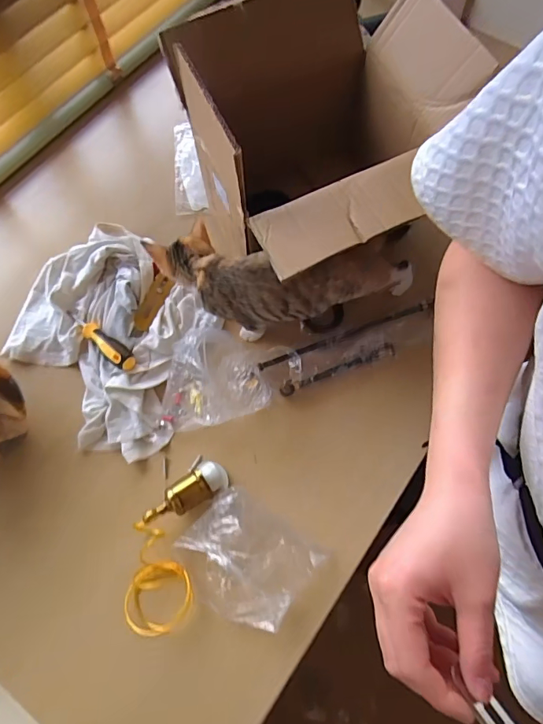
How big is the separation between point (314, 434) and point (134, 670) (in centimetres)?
39.7

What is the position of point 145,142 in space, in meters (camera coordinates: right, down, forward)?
(-0.271, -0.470, 0.990)

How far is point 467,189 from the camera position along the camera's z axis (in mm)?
330

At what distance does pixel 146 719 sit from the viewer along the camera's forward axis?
0.56 m

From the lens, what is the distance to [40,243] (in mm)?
925

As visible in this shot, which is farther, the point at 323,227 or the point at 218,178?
the point at 218,178

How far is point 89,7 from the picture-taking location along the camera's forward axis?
816 millimetres

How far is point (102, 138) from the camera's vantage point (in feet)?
3.08

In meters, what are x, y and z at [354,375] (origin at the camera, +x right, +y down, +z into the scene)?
(0.131, 0.022, 0.727)

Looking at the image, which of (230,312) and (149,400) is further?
(149,400)

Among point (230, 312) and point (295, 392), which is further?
point (295, 392)

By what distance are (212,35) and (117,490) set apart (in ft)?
2.12

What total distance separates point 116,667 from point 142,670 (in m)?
0.03

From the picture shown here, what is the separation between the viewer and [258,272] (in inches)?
22.73

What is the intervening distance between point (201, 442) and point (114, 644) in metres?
0.28

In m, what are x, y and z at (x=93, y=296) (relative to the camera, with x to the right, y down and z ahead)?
(-0.290, -0.107, 0.749)

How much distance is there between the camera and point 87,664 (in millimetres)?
577

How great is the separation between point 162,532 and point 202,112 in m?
0.55

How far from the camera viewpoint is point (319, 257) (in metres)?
0.56

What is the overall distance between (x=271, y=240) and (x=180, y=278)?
153 millimetres

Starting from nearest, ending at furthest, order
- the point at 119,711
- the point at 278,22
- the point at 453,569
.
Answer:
the point at 453,569 → the point at 119,711 → the point at 278,22

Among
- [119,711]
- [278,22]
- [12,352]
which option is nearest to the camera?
[119,711]

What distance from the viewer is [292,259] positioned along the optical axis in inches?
21.85
